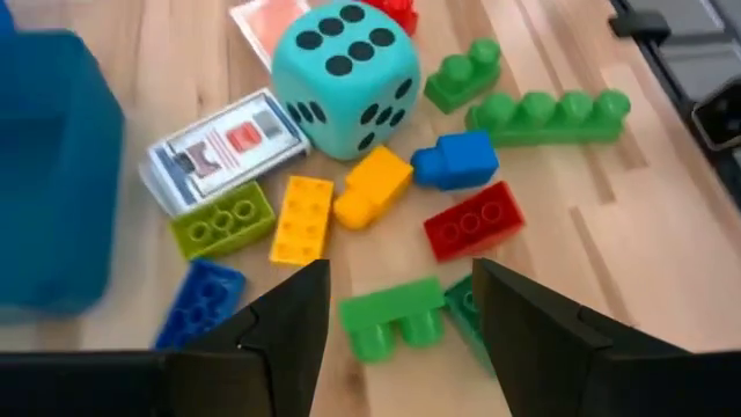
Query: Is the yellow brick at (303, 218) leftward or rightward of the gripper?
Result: Left
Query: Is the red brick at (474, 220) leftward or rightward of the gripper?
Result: Right
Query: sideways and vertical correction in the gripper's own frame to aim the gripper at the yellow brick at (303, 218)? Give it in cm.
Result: Left: 5.8 cm / down: 3.6 cm
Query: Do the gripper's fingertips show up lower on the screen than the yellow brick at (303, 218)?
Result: Yes
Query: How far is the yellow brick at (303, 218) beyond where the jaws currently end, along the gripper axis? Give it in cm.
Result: Around 14.3 cm
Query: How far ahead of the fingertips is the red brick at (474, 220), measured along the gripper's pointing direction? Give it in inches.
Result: Around 5.7 in
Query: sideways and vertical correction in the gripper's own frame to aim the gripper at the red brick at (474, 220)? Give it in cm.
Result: Right: 5.9 cm / down: 3.8 cm
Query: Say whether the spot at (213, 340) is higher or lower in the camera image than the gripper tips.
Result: Lower
